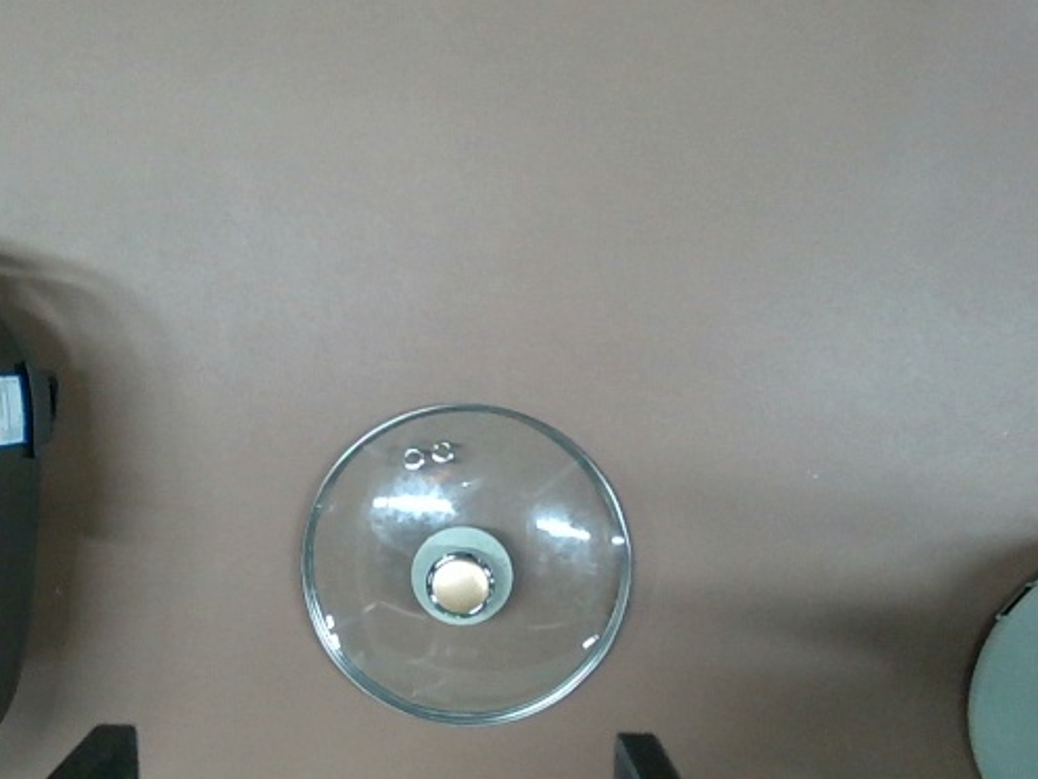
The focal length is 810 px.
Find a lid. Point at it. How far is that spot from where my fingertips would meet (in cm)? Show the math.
Where the fingertips would meet: pixel (377, 776), depth ~ 16.4 cm
Lid: pixel (381, 587), depth ~ 60.4 cm
Forward = object depth - fingertip depth = 60.4 - 16.4 = 44.0 cm
Right of the fingertips ~ -2.5 cm
Down from the fingertips ~ 2.5 cm
Distance = sqrt(forward**2 + right**2 + down**2) = sqrt(44.0**2 + (-2.5)**2 + 2.5**2) = 44.1 cm
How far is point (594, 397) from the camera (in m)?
0.580
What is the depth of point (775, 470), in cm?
57.8
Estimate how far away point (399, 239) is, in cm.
57.4
